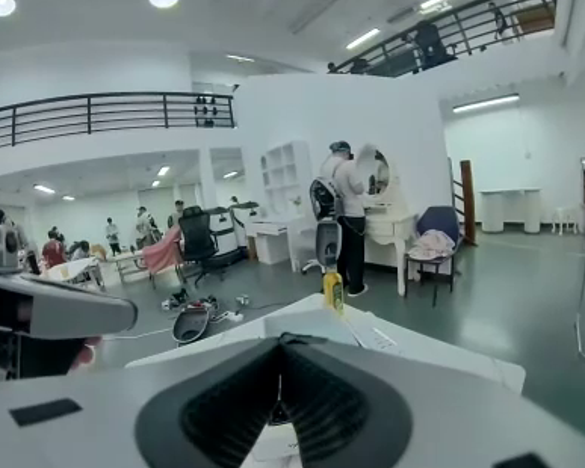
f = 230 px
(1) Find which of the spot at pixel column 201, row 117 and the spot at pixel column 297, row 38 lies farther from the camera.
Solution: The spot at pixel column 297, row 38 sits farther back.
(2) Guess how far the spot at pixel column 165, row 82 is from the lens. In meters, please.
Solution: Close to 3.85 m.
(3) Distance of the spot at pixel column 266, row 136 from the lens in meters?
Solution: Its depth is about 3.94 m.
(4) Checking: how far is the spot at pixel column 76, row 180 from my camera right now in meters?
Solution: About 3.60 m.
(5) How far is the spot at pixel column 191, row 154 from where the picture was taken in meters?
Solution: The depth is 4.47 m.
